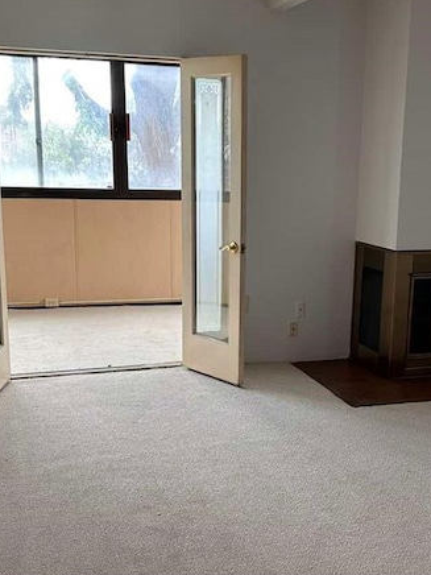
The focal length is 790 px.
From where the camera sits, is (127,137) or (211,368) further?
(127,137)

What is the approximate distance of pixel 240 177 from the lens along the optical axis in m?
4.83

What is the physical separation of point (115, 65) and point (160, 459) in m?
4.60

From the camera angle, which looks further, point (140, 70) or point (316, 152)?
point (140, 70)

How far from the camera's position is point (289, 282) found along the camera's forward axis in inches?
218

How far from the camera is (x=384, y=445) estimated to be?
3939 millimetres

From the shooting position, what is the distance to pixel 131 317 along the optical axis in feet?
23.5

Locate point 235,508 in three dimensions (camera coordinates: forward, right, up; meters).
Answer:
(3.25, 0.08, -0.92)

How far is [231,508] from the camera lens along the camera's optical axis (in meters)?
3.25

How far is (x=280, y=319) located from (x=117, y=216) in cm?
263

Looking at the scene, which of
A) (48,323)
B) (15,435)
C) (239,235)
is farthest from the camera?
(48,323)

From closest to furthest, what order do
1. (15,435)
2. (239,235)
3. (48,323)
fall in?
(15,435) → (239,235) → (48,323)

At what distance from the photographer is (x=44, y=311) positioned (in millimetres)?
7374

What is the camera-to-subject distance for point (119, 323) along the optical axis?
271 inches

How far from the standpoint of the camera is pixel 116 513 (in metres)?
3.22

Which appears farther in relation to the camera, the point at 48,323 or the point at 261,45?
the point at 48,323

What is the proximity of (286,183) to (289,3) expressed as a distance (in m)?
1.13

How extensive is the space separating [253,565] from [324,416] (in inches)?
66.7

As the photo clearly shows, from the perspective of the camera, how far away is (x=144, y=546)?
9.68 feet

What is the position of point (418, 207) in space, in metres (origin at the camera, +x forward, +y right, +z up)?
(5.01, 1.30, 0.51)

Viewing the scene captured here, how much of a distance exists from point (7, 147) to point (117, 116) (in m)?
1.03

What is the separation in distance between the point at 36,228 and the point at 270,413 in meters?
3.80

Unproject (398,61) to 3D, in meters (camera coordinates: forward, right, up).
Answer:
(4.99, 1.16, 1.42)
